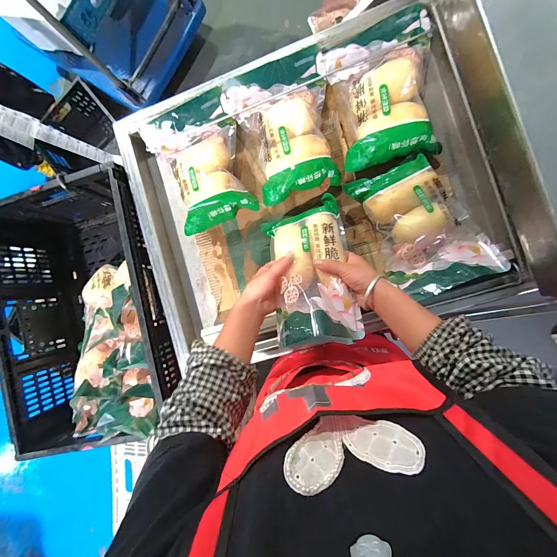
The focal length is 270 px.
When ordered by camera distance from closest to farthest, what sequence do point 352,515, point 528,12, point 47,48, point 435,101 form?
point 352,515, point 528,12, point 435,101, point 47,48

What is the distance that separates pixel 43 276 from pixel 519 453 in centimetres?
103.6

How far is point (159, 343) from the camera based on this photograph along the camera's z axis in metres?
0.63

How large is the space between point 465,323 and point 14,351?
3.119 feet

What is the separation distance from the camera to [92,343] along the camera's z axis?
0.66 metres

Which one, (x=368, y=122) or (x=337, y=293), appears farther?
(x=368, y=122)

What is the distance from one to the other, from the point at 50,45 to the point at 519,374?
2.04 m

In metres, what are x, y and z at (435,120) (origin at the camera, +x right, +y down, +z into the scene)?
(0.323, -0.323, 0.555)

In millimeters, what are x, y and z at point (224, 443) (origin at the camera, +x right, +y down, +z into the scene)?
(-65, 201, 328)

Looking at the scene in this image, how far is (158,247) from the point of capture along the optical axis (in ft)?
1.97

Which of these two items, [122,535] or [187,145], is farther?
[187,145]

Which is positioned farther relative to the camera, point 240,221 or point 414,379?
point 240,221

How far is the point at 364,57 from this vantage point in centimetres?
51.1

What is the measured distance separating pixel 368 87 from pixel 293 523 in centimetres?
62.0

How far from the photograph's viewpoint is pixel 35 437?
0.67m

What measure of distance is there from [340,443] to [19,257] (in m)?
0.93

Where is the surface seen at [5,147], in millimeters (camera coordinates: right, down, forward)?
(-1319, -630, 1306)

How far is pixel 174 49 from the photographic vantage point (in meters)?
1.25

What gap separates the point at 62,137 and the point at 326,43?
1224 mm

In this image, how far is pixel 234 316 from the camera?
0.44 m

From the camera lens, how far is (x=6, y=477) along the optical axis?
1.71 meters

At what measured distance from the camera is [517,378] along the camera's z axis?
0.29 meters

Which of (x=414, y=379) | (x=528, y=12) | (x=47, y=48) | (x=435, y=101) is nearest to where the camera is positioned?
(x=414, y=379)
